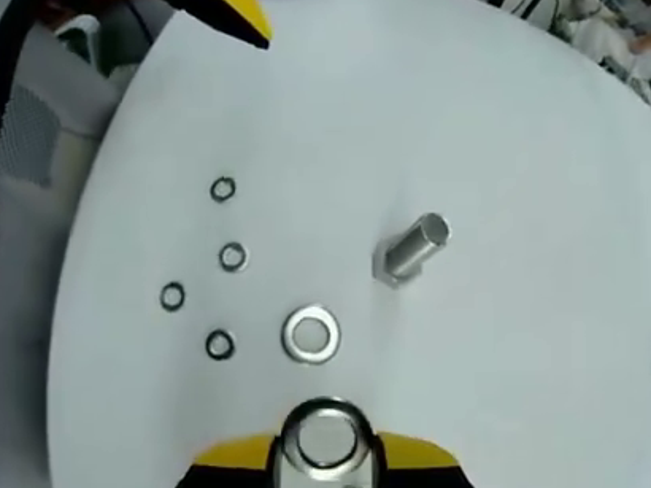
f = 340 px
width of the small washer @ x=319, y=313? (in millimeters)
35 mm
Please report the distance between the lens and the small washer @ x=319, y=313. (in millimeters)
205 mm
